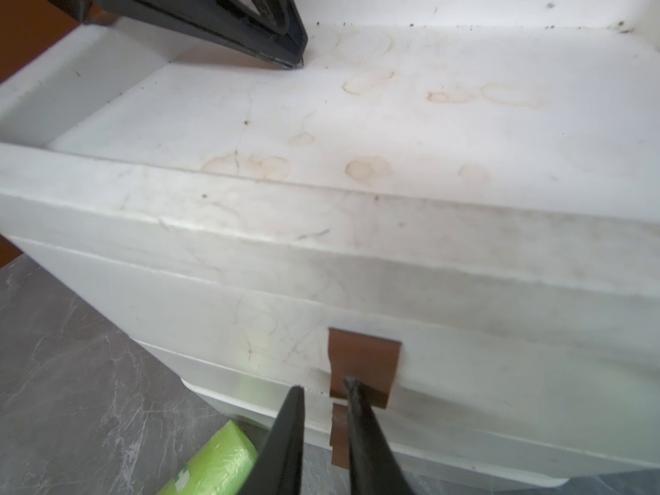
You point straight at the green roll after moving 7.9 centimeters to the left and 13.6 centimeters down.
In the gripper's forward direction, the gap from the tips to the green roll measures 4.4 centimeters.
